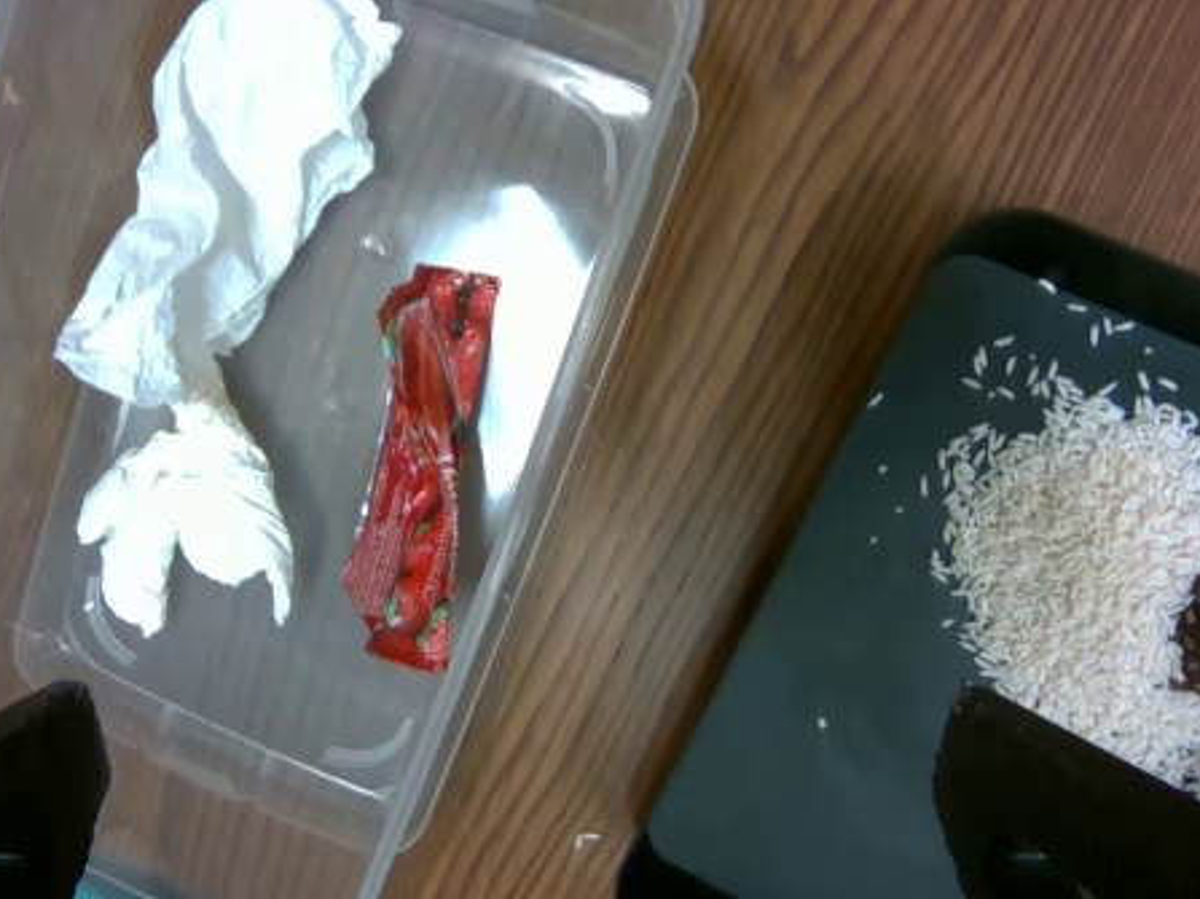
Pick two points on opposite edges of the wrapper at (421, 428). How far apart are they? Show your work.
Physical span ≈ 13.5 cm
Edge pixels: (391, 660), (443, 269)
Apparent span = √((443 − 391)² + (660 − 269)²) = 394 px
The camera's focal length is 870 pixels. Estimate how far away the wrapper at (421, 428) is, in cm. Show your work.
Distance = focal length × physical span / apparent span = 870 × 13.5 / 394 = 29.8 cm
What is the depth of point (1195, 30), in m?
0.278
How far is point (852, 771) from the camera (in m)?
0.315
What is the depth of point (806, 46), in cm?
29.9
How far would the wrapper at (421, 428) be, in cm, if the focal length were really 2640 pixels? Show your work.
Distance = focal length × physical span / apparent span = 2640 × 13.5 / 394 = 90.5 cm
